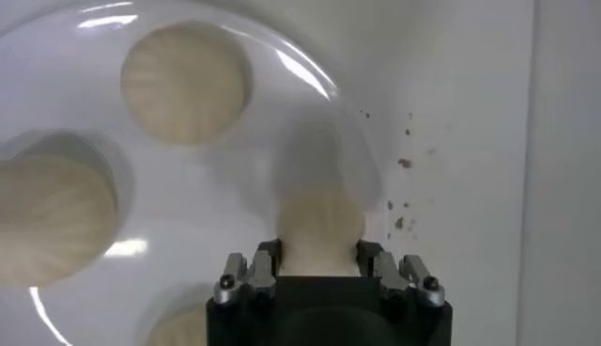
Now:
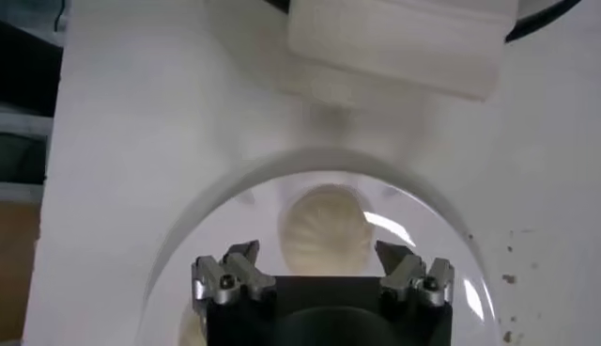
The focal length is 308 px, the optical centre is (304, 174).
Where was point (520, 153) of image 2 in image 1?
[424, 34]
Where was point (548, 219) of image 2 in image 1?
[447, 105]
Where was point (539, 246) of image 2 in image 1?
[436, 132]
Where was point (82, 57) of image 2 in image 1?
out of view
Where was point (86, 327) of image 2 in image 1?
out of view
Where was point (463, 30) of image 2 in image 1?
out of view
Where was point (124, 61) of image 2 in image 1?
out of view
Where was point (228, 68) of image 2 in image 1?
out of view
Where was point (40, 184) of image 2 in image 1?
out of view
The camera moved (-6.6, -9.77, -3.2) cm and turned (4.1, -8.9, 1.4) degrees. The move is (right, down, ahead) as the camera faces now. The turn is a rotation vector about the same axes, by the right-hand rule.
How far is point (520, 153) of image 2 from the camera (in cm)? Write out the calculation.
Match in image 1: (424, 34)
Lens distortion: small
With the camera's turn undone = (424, 34) rotated by (-4.1, 8.9, -1.4) degrees = (475, 47)
Parallax in y = 47 - 153 = -106 px
Pixels from centre = 47 - 174 = -127 px
Depth = (focal length * move down - pixels from centre * move ahead) / parallax = (308 * (-9.77) - (-127) * (-3.2)) / (-106) = (-3009.16 - 406.4) / (-106) = -3415.56 / (-106) = 32.2 cm
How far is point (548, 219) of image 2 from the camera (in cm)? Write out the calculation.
Match in image 1: (447, 105)
Lens distortion: small
With the camera's turn undone = (447, 105) rotated by (-4.1, 8.9, -1.4) degrees = (506, 118)
Parallax in y = 118 - 219 = -101 px
Pixels from centre = 118 - 174 = -56 px
Depth = (focal length * move down - pixels from centre * move ahead) / parallax = (308 * (-9.77) - (-56) * (-3.2)) / (-101) = (-3009.16 - 179.2) / (-101) = -3188.36 / (-101) = 31.6 cm
